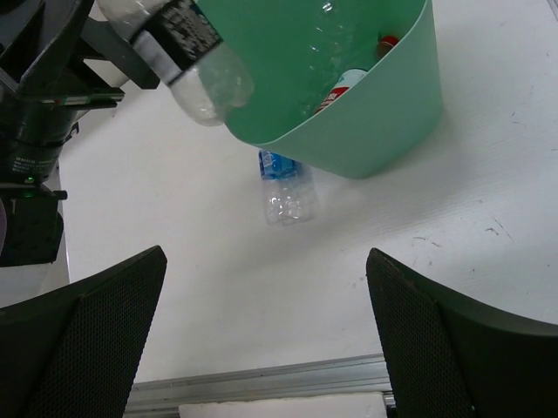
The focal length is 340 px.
less depth (the spot at (292,280) vs the spot at (54,146)) = the spot at (54,146)
farther from camera (the spot at (440,345) vs the spot at (170,292)) = the spot at (170,292)
the spot at (192,404) vs the spot at (303,114) depth delta = 115 mm
sensor-to-spot at (173,104) distance = 745 mm
